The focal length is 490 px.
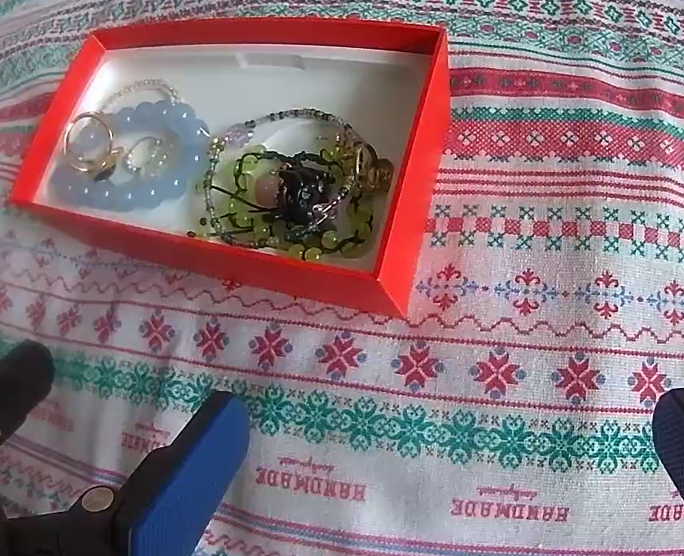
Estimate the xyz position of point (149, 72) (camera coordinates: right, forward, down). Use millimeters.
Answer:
(-96, 204, -94)

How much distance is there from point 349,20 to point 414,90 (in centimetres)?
3.7

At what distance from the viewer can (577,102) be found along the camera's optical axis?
0.18m

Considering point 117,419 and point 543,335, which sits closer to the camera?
point 543,335

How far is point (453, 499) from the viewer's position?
155 millimetres

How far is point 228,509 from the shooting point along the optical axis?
0.17 m

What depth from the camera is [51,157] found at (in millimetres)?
201

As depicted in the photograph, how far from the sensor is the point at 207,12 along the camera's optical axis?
242 millimetres

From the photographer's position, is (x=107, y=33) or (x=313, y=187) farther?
(x=107, y=33)

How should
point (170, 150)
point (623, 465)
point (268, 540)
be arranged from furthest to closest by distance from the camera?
point (170, 150), point (268, 540), point (623, 465)

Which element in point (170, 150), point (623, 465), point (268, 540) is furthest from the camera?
point (170, 150)

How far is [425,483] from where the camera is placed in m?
0.16

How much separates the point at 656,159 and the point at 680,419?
0.14 meters

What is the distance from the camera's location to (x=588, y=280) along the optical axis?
0.535ft

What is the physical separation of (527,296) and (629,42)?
0.15m

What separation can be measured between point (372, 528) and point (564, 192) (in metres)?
0.15

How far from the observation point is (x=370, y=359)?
0.18 meters

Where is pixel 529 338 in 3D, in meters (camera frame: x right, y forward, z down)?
(0.067, 0.166, 0.023)

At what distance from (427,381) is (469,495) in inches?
1.74

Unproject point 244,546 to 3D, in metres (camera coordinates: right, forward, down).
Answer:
(-0.043, 0.168, 0.103)

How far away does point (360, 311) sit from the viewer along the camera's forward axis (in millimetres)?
187

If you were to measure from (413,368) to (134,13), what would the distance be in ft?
0.90
